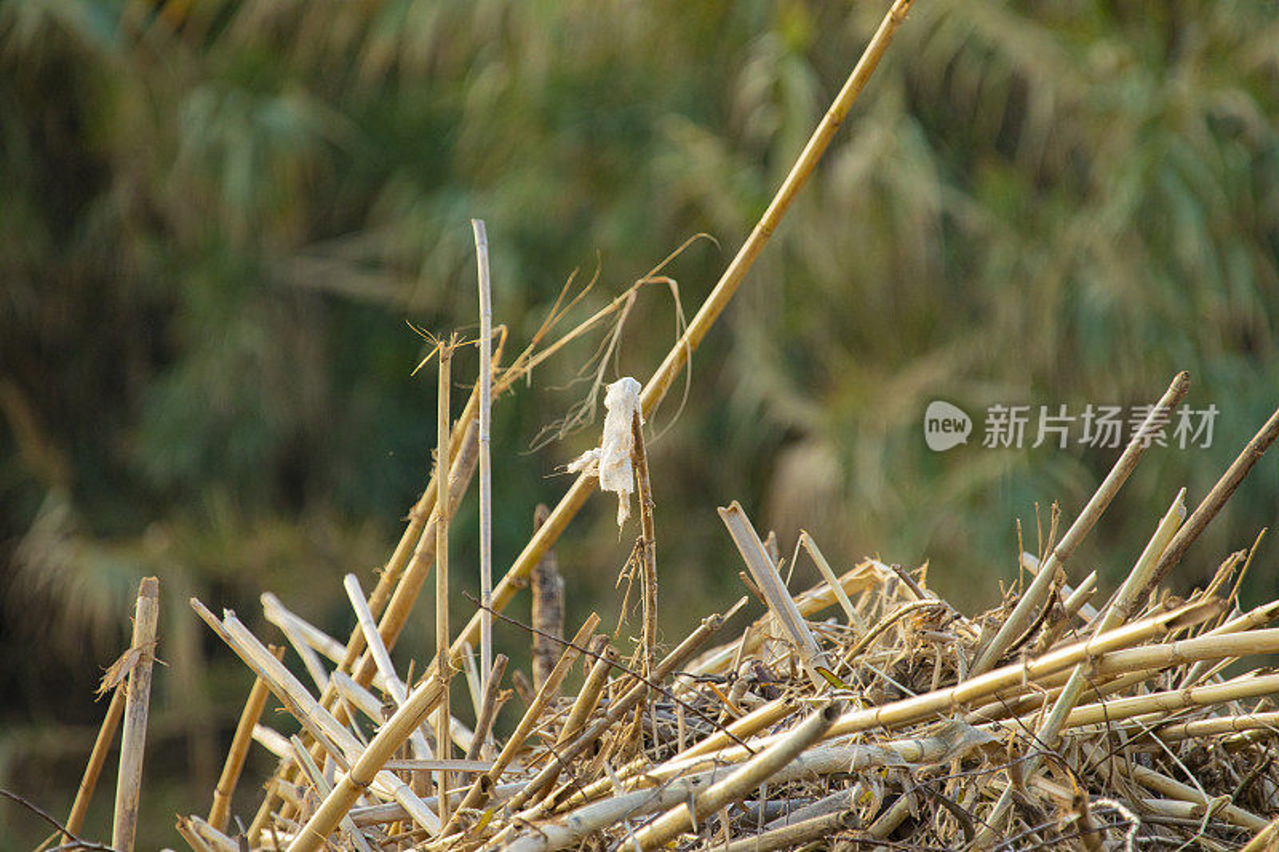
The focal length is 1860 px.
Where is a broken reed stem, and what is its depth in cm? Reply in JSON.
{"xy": [958, 691], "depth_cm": 269.8}
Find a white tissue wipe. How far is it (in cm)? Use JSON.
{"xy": [614, 445], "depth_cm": 268.4}
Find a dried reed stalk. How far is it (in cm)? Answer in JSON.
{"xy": [440, 585], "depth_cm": 295.3}
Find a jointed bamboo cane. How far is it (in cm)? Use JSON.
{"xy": [239, 748], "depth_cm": 351.3}
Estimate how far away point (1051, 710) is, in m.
2.72
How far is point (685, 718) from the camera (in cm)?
308.4
